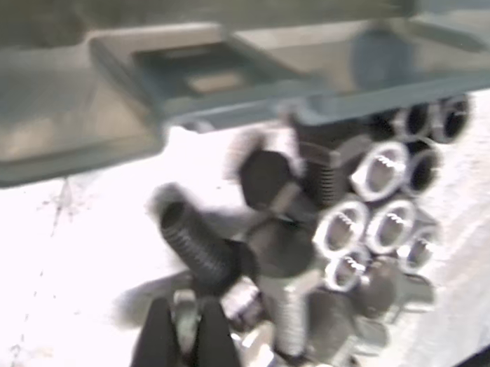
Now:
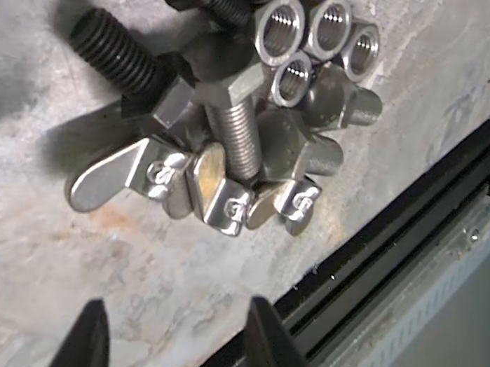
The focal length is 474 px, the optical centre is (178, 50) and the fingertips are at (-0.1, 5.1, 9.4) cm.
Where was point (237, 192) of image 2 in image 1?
[280, 366]
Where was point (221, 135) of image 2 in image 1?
[274, 316]
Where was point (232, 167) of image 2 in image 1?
[279, 343]
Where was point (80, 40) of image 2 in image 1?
[168, 233]
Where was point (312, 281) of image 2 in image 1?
out of view
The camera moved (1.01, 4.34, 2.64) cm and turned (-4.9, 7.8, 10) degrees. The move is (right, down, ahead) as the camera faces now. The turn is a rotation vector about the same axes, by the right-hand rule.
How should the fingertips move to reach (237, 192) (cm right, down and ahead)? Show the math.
Same point in image 1: (280, 366)
Lens distortion: small, but non-square pixels can throw off triangulation
Depth by eye ≈ 16.6 cm
Right of the camera ≈ 2.1 cm
Down from the camera ≈ 4.6 cm
From the fingertips = (right, down, depth) - fingertips = (2.1, 4.6, 16.6) - (-0.1, 5.1, 9.4) = (2.2, -0.5, 7.2) cm
Between the fingers? no
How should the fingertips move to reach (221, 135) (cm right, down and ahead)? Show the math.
Same point in image 1: (274, 316)
Lens distortion: small, but non-square pixels can throw off triangulation
Depth by eye ≈ 15.9 cm
Right of the camera ≈ 1.5 cm
Down from the camera ≈ 2.7 cm
From the fingertips = (right, down, depth) - fingertips = (1.5, 2.7, 15.9) - (-0.1, 5.1, 9.4) = (1.6, -2.4, 6.5) cm
Between the fingers? no
